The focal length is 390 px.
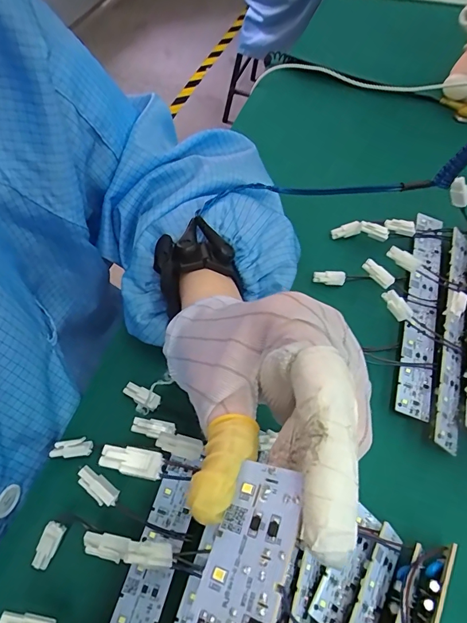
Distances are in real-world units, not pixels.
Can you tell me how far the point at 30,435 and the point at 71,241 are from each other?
0.436ft

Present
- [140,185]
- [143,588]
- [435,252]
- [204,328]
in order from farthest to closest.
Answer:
1. [435,252]
2. [140,185]
3. [143,588]
4. [204,328]

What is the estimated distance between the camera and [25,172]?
234 mm

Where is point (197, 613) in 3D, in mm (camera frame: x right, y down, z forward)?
(-10, 82, 106)

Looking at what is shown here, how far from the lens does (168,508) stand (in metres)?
0.23

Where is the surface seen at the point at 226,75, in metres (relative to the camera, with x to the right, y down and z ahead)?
(-0.033, -1.167, 1.931)

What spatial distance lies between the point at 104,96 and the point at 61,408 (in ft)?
0.74

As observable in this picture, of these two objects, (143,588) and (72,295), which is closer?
(143,588)

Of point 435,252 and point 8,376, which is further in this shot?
point 435,252

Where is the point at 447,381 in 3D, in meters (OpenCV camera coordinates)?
(0.151, 0.049, 0.275)

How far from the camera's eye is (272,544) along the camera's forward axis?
10.8 centimetres

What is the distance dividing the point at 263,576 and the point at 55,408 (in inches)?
8.14

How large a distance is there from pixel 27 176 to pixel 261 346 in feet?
0.61

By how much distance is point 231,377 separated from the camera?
0.492ft

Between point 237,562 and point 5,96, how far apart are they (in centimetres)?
24.7

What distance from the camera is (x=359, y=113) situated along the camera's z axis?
56.1 cm

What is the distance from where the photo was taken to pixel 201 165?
29.9 centimetres

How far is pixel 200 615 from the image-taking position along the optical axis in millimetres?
105

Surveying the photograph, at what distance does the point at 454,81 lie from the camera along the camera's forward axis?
489mm

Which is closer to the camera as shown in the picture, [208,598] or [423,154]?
[208,598]

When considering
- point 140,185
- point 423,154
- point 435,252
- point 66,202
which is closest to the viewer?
point 66,202

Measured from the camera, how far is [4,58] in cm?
20.0

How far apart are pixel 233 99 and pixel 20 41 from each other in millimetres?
1762
